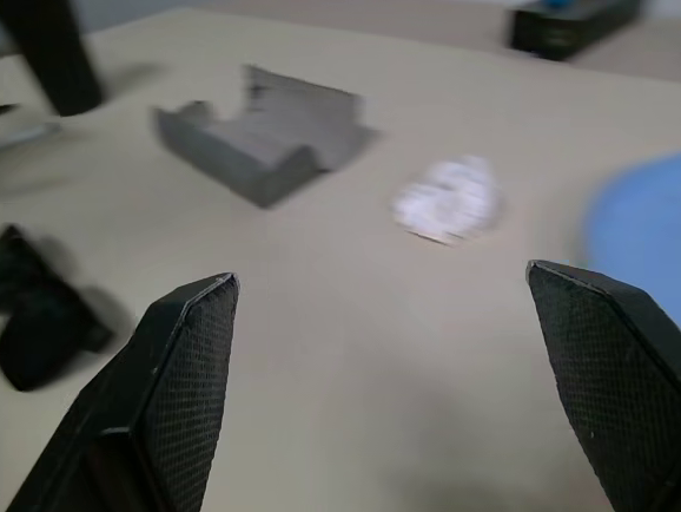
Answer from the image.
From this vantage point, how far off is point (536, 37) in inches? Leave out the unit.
19.1
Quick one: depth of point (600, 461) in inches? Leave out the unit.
2.9
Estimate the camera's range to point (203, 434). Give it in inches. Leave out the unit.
2.9
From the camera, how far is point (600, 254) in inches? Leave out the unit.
8.6
